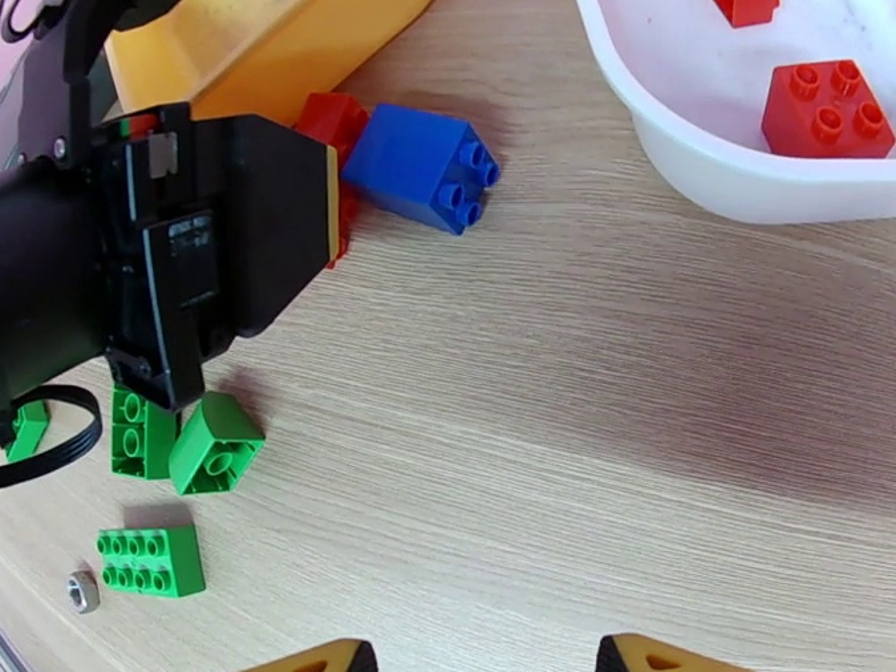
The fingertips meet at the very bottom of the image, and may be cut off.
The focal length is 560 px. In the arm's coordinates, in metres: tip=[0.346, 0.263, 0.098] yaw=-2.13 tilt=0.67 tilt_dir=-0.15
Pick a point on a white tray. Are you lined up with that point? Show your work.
White tray: pixel (690, 76)
Going straight down, the gripper lands at: (568, 570)
Error right in the picture: about 0.056 m
Error up in the picture: about 0.173 m
Picture right, in the arm's axes = (cos(yaw), sin(yaw)) = (cos(-2.13), sin(-2.13)) = (-0.531, -0.848)
Picture up, in the arm's axes = (-sin(yaw), cos(yaw)) = (0.848, -0.531)
Move = error right * picture right + error up * picture up = 0.056 * (-0.531, -0.848) + 0.173 * (0.848, -0.531) = (0.117, -0.139) m
New position = tip + move = (0.346, 0.263) + (0.117, -0.139) = (0.463, 0.124) m
Length of the move = sqrt(0.117^2 + (-0.139)^2) = 0.182 m
Lined up (within 0.02 m)? 0.182 >= 0.02, so no
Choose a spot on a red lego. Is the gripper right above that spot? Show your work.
Red lego: pixel (823, 112)
Going straight down, the gripper lands at: (568, 570)
Error right in the picture: about 0.089 m
Error up in the picture: about 0.130 m
Picture right, in the arm's axes = (cos(yaw), sin(yaw)) = (cos(-2.13), sin(-2.13)) = (-0.531, -0.848)
Picture up, in the arm's axes = (-sin(yaw), cos(yaw)) = (0.848, -0.531)
Move = error right * picture right + error up * picture up = 0.089 * (-0.531, -0.848) + 0.130 * (0.848, -0.531) = (0.063, -0.145) m
New position = tip + move = (0.346, 0.263) + (0.063, -0.145) = (0.409, 0.118) m
Length of the move = sqrt(0.063^2 + (-0.145)^2) = 0.158 m
Lined up (within 0.02 m)? 0.158 >= 0.02, so no
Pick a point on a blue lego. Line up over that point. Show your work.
Blue lego: pixel (421, 165)
Going straight down, the gripper lands at: (568, 570)
Error right in the picture: about -0.038 m
Error up in the picture: about 0.129 m
Picture right, in the arm's axes = (cos(yaw), sin(yaw)) = (cos(-2.13), sin(-2.13)) = (-0.531, -0.848)
Picture up, in the arm's axes = (-sin(yaw), cos(yaw)) = (0.848, -0.531)
Move = error right * picture right + error up * picture up = -0.038 * (-0.531, -0.848) + 0.129 * (0.848, -0.531) = (0.130, -0.036) m
New position = tip + move = (0.346, 0.263) + (0.130, -0.036) = (0.476, 0.227) m
Length of the move = sqrt(0.130^2 + (-0.036)^2) = 0.135 m
Lined up to begin with (within 0.02 m)? 0.135 >= 0.02, so no
